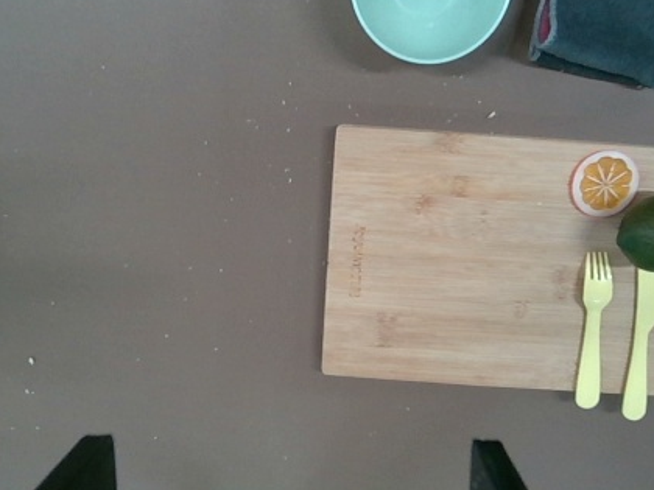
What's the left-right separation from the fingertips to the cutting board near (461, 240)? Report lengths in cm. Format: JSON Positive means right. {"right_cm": 12.3}
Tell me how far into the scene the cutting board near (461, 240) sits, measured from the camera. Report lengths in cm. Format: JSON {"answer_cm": 53.5}
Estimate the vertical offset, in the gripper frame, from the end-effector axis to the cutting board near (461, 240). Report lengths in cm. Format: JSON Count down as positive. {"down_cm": -1.1}
